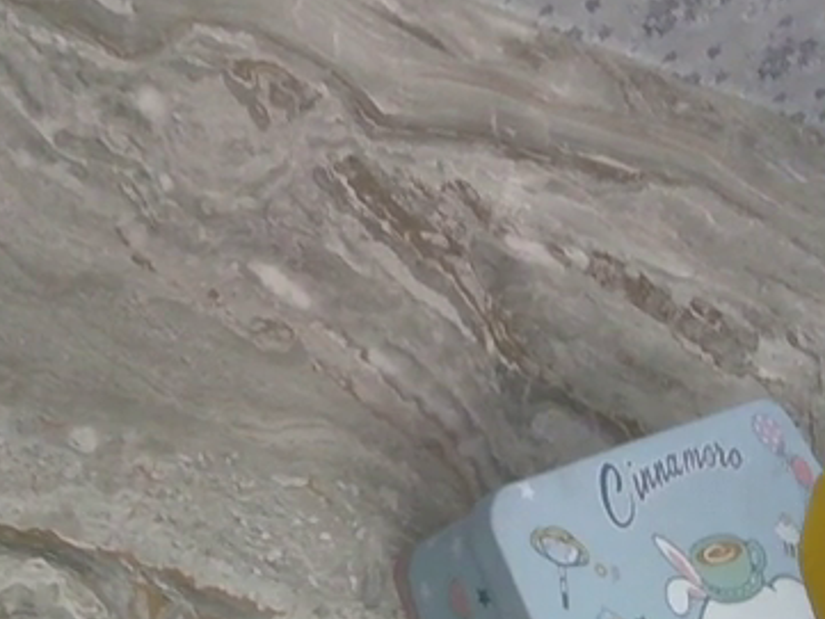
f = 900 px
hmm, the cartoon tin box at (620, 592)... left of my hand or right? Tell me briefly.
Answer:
The answer is right.
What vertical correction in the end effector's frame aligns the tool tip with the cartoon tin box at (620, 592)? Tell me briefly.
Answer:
Go 18.1 centimeters down.
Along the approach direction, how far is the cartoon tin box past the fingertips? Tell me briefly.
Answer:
The cartoon tin box: 14.3 centimeters.
